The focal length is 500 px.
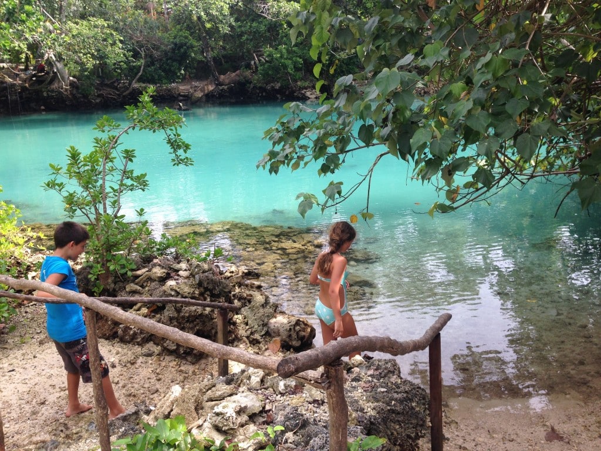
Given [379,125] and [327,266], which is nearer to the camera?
[379,125]

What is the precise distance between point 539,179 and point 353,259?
6803 mm

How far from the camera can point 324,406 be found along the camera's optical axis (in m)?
2.63

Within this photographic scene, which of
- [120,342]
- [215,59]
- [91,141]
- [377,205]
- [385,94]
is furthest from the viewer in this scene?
[215,59]

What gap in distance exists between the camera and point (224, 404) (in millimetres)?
2527

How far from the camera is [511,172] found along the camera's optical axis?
3492 millimetres

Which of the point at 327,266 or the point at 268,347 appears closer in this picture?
the point at 327,266

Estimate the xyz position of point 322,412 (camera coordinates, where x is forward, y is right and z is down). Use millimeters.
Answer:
(2566, 112, 953)

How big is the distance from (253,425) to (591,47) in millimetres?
2979

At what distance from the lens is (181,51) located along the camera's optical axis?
2992 centimetres

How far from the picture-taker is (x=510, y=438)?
130 inches

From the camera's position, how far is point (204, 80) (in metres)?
32.8

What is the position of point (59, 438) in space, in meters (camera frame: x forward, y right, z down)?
(2.96, -1.42, 1.25)

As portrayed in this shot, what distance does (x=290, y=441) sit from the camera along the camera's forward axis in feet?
7.73

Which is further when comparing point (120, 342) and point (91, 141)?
point (91, 141)

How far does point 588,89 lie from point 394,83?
7.48 feet

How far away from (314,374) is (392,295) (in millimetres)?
4300

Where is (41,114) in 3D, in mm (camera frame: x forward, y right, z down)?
(28750, -14771, -6321)

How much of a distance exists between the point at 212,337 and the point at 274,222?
16.0 feet

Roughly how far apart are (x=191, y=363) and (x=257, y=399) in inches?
67.9

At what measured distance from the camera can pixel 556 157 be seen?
5.21m

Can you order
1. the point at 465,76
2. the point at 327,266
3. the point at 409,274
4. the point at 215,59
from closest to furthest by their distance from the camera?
1. the point at 465,76
2. the point at 327,266
3. the point at 409,274
4. the point at 215,59

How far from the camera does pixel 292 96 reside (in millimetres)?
31156
